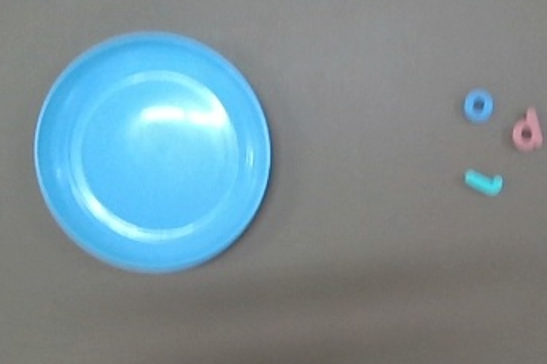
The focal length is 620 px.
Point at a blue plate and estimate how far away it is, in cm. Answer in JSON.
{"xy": [151, 133], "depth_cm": 53.7}
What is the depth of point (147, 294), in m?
0.555
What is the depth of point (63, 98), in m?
0.519
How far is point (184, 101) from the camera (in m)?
0.535
